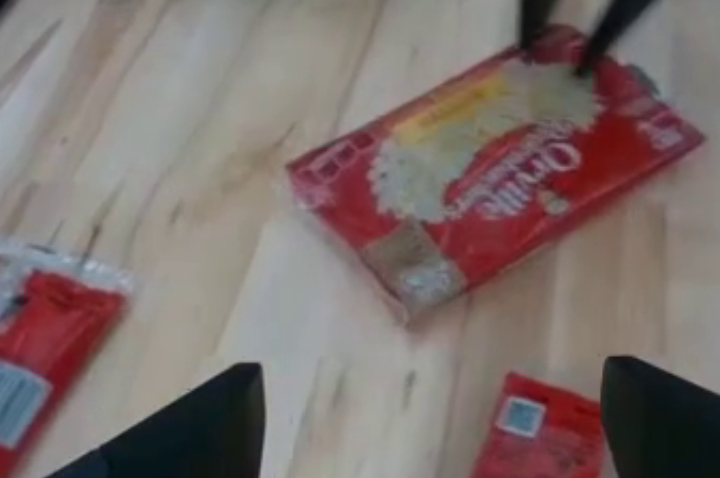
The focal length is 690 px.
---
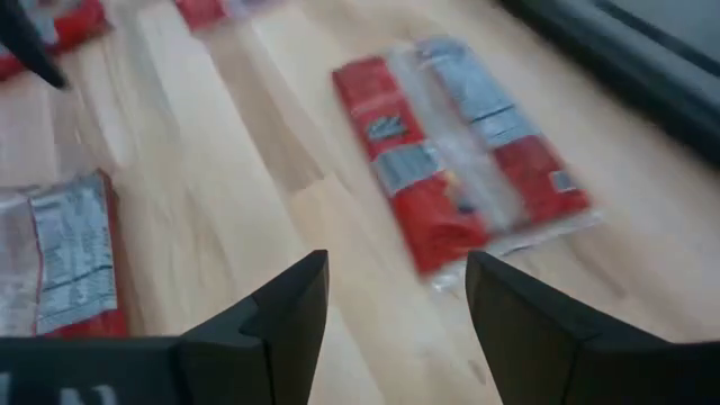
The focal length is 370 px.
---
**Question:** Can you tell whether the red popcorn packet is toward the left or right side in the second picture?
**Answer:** Right.

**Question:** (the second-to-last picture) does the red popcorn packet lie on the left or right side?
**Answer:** Right.

